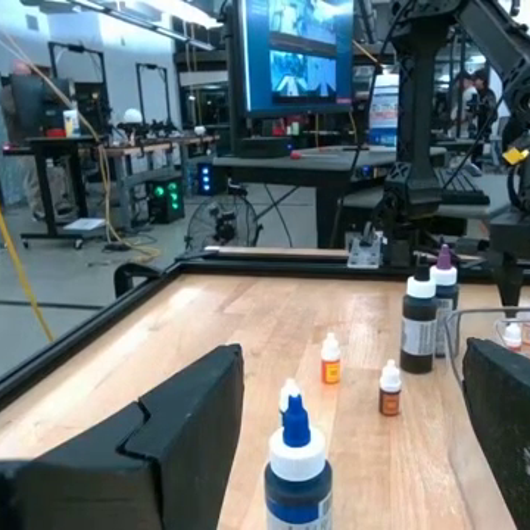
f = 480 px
Tearing strips off a print of this image starting at its top, which of the blue-capped bottle at (299, 468) or the small orange bottle at (329, 346) is torn away first? Answer: the small orange bottle
If the small orange bottle at (329, 346) and the blue-capped bottle at (299, 468) were lined up directly in front of the lens without changing how far each is from it, which would stay fully visible, the blue-capped bottle at (299, 468) or the small orange bottle at (329, 346)? Answer: the blue-capped bottle
